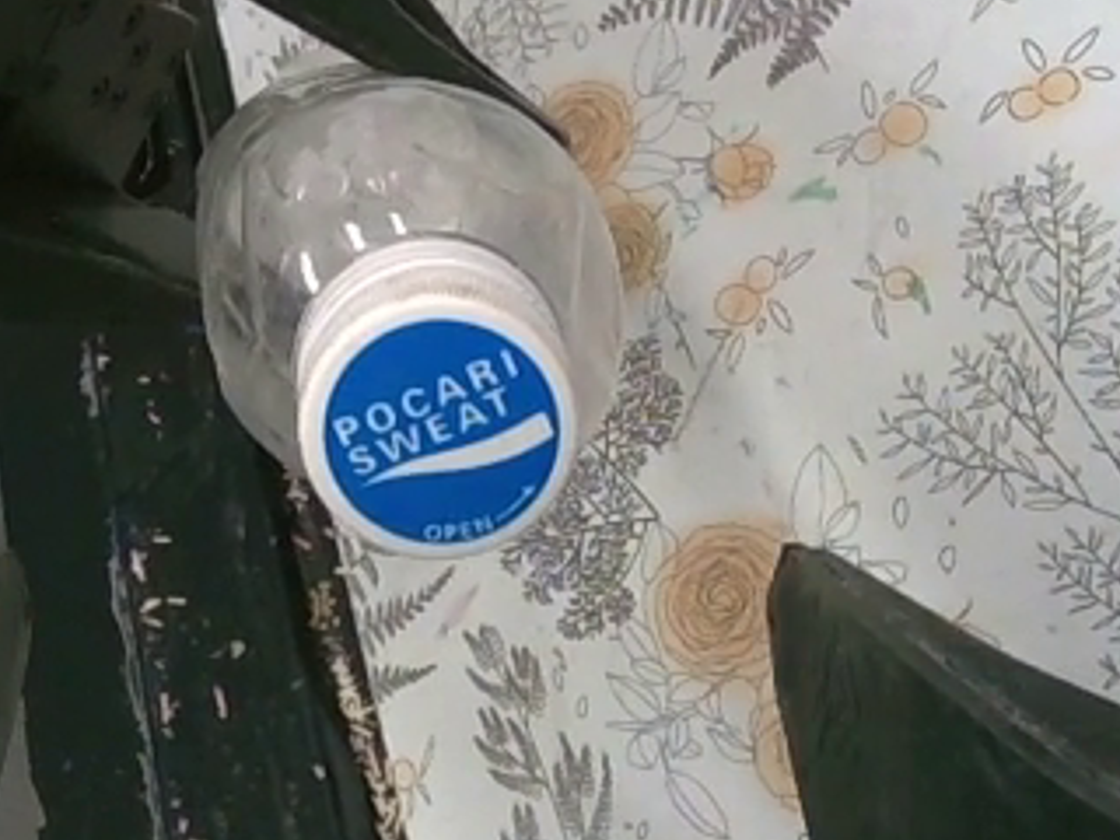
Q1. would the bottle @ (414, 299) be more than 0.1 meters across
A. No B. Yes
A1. A. No

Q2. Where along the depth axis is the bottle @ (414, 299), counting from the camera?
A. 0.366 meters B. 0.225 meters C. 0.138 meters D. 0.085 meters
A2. C. 0.138 meters

